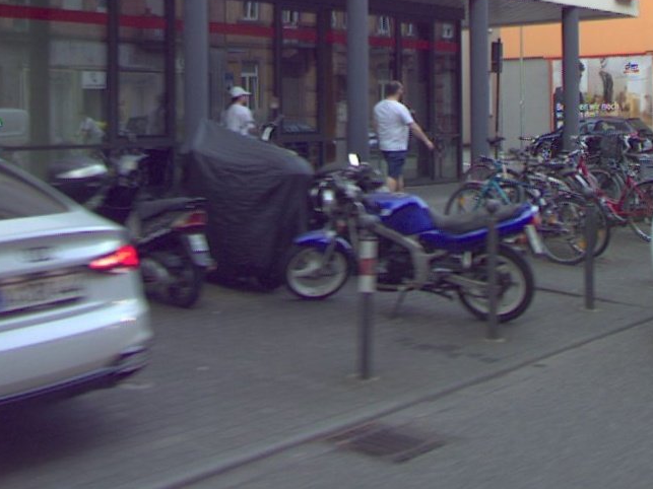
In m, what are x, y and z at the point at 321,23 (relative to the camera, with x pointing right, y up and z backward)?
(-0.10, 3.93, -18.40)

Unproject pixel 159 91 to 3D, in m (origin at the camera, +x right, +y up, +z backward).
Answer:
(-2.42, 2.11, -14.29)

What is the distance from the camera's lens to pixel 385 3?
17.0m

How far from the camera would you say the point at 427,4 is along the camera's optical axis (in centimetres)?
1791

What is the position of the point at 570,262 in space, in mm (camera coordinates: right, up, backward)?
(2344, -136, -10285)

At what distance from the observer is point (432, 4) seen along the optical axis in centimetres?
1810

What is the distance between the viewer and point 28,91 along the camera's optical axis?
13.0 metres

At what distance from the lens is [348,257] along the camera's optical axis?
8198mm

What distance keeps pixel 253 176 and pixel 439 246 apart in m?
1.59

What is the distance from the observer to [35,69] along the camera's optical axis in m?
13.2

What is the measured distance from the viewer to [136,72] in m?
17.1

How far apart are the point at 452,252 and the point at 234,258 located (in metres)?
1.82

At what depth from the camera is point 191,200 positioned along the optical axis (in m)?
7.71

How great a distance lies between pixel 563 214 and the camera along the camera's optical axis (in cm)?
1034
